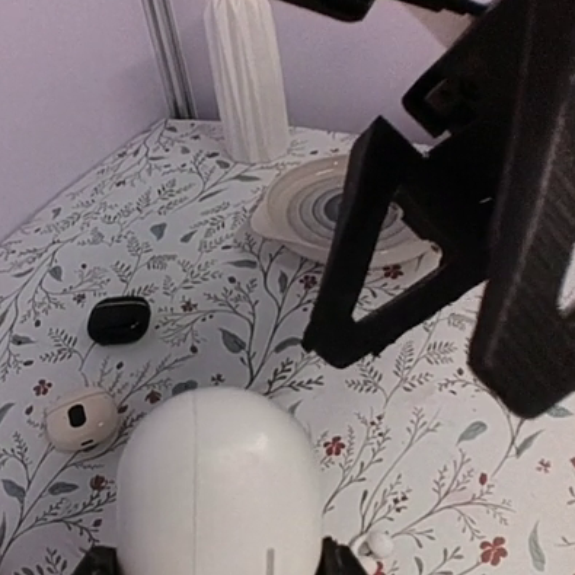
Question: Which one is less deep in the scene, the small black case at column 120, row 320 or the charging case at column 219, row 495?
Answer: the charging case

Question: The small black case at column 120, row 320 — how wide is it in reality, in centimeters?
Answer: 5.2 cm

